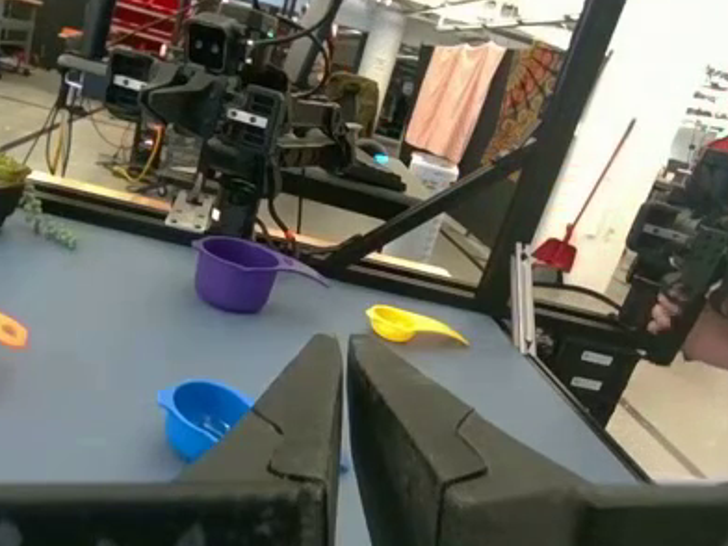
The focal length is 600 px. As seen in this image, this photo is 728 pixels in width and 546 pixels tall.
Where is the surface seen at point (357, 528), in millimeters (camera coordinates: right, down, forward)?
(-5, 151, 362)

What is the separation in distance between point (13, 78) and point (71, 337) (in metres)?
4.900

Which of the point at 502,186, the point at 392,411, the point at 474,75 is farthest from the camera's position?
the point at 474,75

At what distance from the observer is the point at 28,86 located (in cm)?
432.6

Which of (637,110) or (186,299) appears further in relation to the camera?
(637,110)

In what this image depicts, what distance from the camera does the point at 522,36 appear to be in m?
4.627

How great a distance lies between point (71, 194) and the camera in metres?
0.728

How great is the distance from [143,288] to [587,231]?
14.334 ft

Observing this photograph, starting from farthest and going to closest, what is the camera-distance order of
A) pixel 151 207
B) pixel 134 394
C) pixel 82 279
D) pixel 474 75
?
pixel 474 75 > pixel 151 207 > pixel 82 279 > pixel 134 394

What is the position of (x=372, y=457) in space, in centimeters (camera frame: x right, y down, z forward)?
(0.1, 2.6, 8.5)

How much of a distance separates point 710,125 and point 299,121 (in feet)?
14.047

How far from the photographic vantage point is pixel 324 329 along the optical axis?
62.3 cm

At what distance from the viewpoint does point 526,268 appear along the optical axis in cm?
80.6

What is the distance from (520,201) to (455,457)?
0.769 m

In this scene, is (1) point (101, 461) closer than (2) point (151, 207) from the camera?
Yes

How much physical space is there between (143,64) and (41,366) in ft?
1.080

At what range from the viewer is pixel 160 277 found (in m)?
0.615

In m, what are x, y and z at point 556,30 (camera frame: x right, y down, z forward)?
(1.378, -1.765, 4.509)

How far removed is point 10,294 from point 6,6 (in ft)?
15.801

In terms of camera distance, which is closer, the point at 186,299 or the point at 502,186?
the point at 186,299

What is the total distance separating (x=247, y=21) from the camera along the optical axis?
24.62 inches

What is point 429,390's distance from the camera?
83mm

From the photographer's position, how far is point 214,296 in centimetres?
58.8
